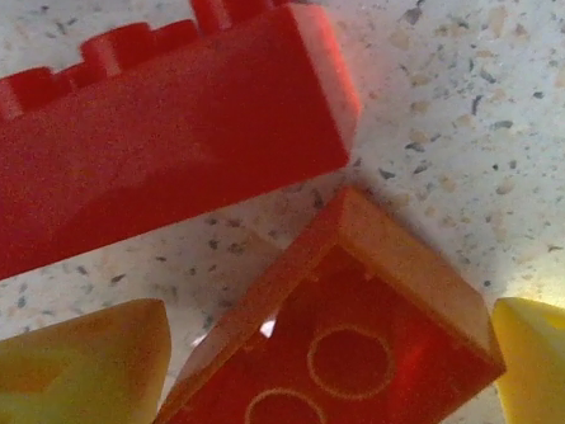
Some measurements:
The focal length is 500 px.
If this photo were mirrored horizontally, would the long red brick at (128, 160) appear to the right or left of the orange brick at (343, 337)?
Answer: right
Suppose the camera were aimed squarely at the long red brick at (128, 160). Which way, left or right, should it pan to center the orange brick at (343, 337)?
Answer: right
